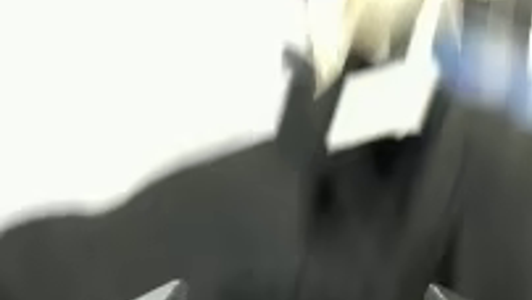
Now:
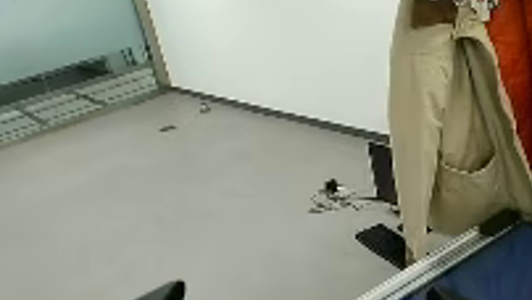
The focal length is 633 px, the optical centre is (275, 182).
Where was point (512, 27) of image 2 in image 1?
out of view
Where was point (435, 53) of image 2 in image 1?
out of view
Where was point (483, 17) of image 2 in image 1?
out of view
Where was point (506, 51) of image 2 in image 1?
out of view
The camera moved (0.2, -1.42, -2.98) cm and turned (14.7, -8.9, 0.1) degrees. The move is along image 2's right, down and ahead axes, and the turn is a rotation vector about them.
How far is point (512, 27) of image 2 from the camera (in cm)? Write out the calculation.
Same point in image 1: out of view, so can't triangulate
Depth ≈ 108.6 cm
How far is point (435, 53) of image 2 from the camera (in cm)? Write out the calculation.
Same point in image 1: out of view, so can't triangulate
Depth ≈ 106.9 cm
